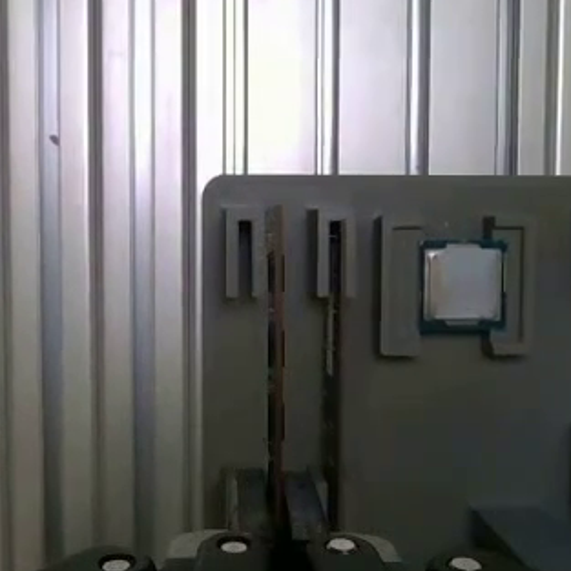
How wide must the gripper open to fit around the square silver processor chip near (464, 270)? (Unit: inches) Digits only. 1.3
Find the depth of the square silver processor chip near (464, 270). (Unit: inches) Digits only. 11.7
